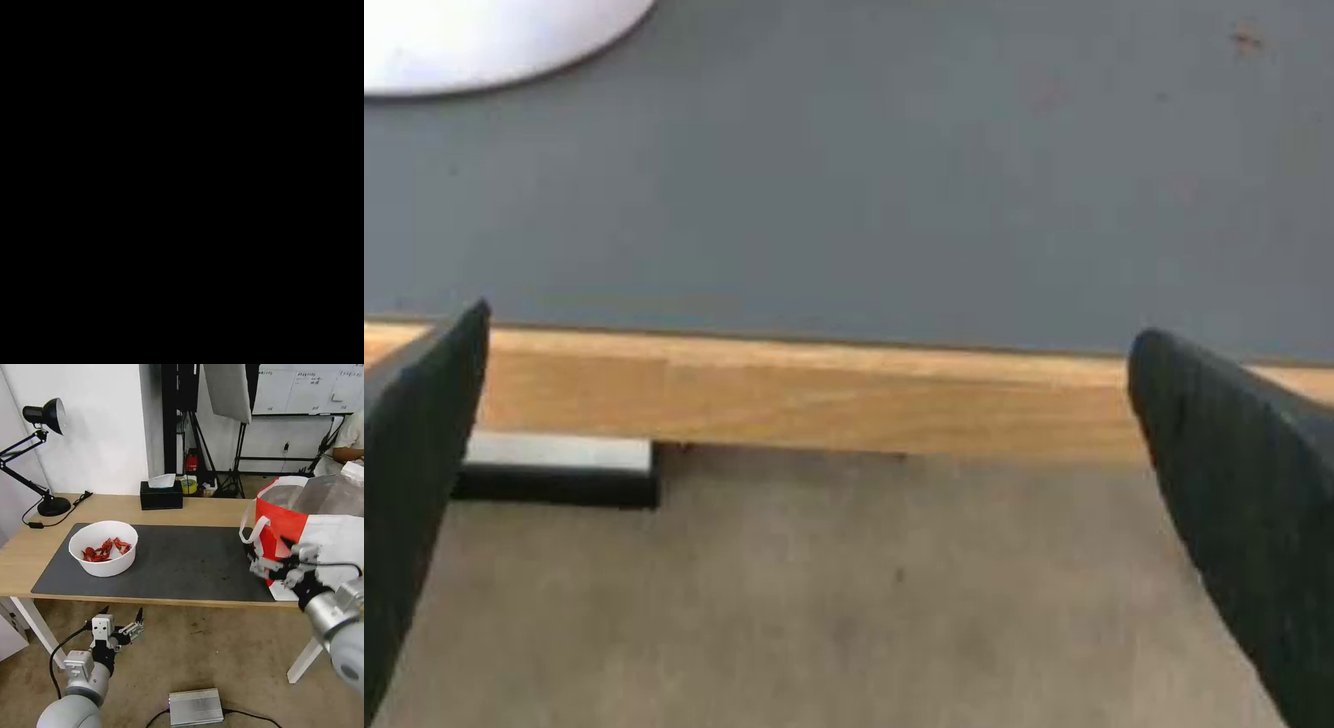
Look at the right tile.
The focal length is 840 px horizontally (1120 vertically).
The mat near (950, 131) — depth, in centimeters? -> 29.4 cm, roughly.
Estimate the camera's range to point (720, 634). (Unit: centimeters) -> Around 102.6 cm.
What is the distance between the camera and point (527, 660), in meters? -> Approximately 0.952 m.
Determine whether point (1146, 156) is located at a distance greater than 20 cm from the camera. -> yes
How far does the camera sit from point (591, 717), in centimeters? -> Roughly 92.4 cm.
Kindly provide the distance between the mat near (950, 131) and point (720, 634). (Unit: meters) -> About 0.818 m apart.
